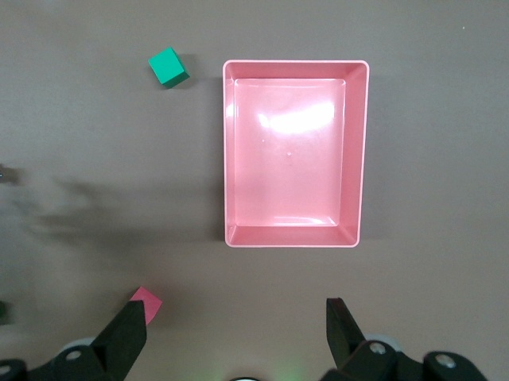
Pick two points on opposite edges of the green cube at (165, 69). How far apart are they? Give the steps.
Physical span: about 5.0 cm
Edge pixels: (156, 75), (180, 61)
Span in the image = sqrt((180 - 156)^2 + (75 - 61)^2) = 28 px
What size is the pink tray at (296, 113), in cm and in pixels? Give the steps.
Physical span: about 32.5 cm
Edge pixels: (296, 61), (296, 246)
Span in the image = 246 - 61 = 185 px
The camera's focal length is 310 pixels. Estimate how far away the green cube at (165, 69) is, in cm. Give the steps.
Depth = focal length * physical span / span in the image = 310 * 5.0 / 28 = 55.4 cm
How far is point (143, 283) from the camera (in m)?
0.676
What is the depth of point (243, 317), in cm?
68.8
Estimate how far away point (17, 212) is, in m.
0.649
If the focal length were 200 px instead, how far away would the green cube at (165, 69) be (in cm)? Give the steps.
Depth = focal length * physical span / span in the image = 200 * 5.0 / 28 = 35.7 cm
